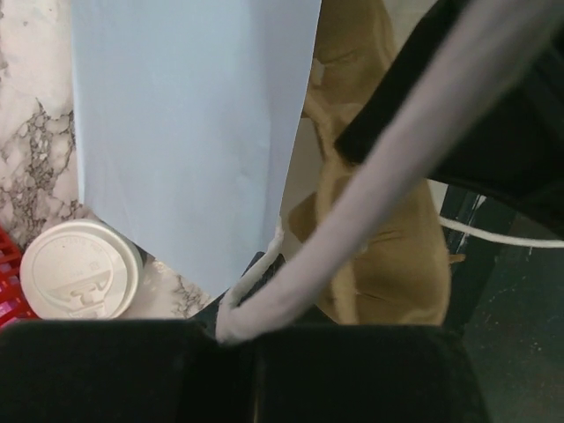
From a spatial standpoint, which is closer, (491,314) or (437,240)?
(437,240)

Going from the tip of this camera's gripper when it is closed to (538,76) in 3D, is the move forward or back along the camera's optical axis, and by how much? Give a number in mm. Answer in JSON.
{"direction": "back", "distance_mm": 59}

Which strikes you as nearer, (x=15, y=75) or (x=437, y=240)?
(x=437, y=240)

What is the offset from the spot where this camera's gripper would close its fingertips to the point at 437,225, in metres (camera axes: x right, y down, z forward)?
(0.097, -0.013, 0.055)

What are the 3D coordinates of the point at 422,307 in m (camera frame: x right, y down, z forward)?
(0.077, 0.051, 0.191)

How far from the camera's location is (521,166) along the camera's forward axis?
100 mm

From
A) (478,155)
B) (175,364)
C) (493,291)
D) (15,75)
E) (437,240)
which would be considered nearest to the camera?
(175,364)

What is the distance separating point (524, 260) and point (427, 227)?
1.227 ft

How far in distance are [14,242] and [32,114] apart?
13.8 cm

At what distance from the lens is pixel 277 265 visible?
0.409 ft

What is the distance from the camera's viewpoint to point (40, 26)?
1.126ft

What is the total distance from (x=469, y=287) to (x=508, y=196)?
16.35 inches

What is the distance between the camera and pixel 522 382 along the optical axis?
1.641 feet

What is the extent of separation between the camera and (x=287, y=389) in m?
0.031

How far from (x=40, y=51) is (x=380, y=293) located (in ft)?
1.302

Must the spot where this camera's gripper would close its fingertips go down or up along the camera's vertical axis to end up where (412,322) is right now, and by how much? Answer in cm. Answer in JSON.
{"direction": "down", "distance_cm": 3.9}

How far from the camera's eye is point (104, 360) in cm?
3.2

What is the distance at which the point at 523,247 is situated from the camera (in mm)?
471

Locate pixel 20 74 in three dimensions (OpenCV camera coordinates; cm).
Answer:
(-26.7, -14.3, 34.6)

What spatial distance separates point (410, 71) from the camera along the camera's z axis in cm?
12.2

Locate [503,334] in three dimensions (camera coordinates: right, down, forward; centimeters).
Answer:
(31.1, 16.8, 48.4)

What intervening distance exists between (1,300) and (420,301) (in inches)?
13.13

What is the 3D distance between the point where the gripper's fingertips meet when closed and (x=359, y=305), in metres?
0.083

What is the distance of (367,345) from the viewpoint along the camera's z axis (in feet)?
0.108

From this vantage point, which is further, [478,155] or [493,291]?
[493,291]

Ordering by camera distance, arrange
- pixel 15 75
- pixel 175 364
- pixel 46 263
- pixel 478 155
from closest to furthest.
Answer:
pixel 175 364 < pixel 478 155 < pixel 46 263 < pixel 15 75

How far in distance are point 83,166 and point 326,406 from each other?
1.316 ft
